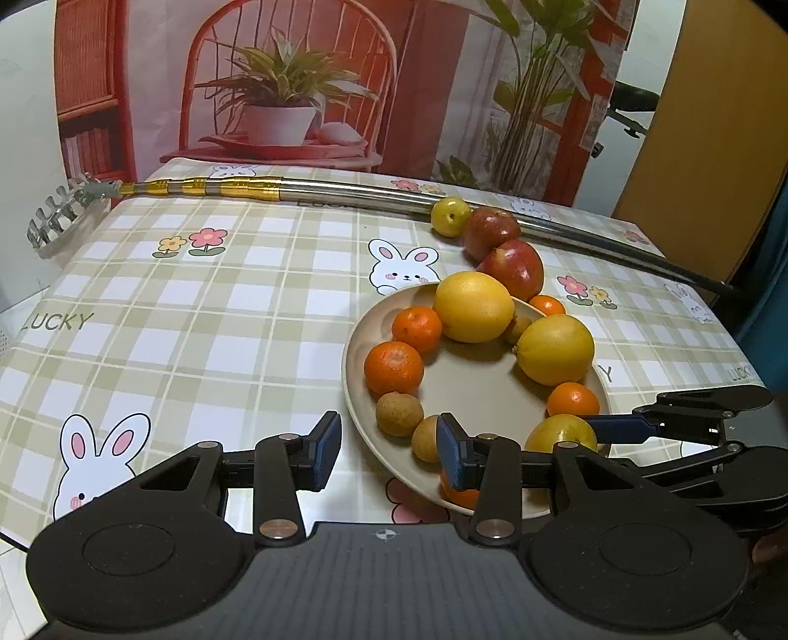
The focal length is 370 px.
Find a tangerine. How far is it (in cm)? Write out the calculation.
Location: (392, 365)
Edge pixels: (364, 368), (423, 366)
Span in pixels = sqrt((423 - 364)^2 + (368 - 366)^2) = 59 px
Actual span ≈ 3.7 cm
Depth = focal length * actual span / span in pixels = 370 * 3.7 / 59 = 23.2 cm
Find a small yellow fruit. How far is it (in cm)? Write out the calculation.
Location: (474, 307)
Edge pixels: (460, 272), (488, 340)
Span in pixels = sqrt((488 - 460)^2 + (340 - 272)^2) = 74 px
Actual span ≈ 5.5 cm
Depth = focal length * actual span / span in pixels = 370 * 5.5 / 74 = 27.5 cm
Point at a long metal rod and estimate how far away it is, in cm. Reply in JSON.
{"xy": [264, 187], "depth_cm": 40.7}
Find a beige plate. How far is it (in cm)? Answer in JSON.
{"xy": [477, 383], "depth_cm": 26.4}
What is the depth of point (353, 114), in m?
0.63
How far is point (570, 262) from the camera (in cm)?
44.0
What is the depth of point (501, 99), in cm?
63.1
